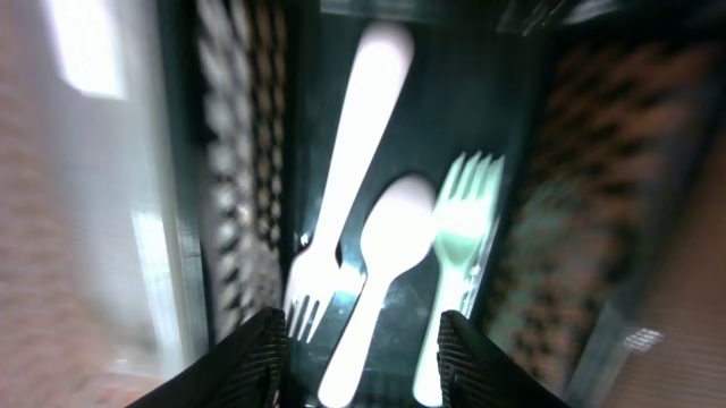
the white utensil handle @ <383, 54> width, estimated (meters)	0.019
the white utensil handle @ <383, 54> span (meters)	0.108
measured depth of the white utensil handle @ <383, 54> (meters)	0.150
